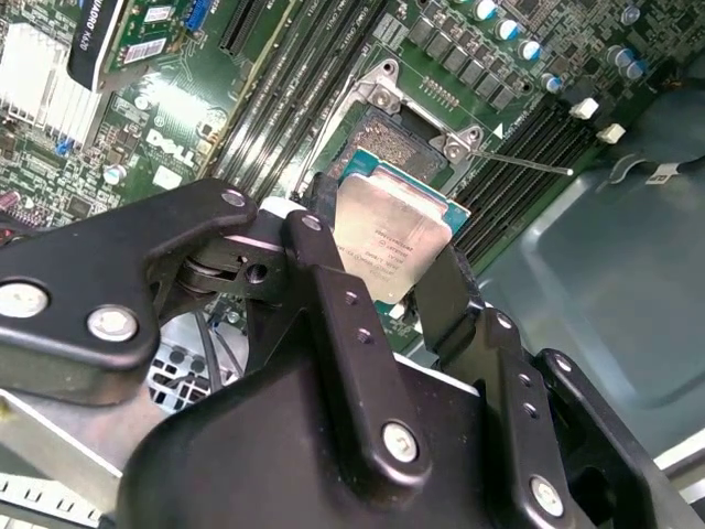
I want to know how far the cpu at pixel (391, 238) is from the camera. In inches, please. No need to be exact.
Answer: 6
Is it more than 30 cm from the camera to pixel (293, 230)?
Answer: nope
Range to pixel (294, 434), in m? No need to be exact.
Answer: 0.06
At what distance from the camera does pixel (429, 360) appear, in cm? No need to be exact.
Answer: 28
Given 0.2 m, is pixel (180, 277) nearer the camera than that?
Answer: yep
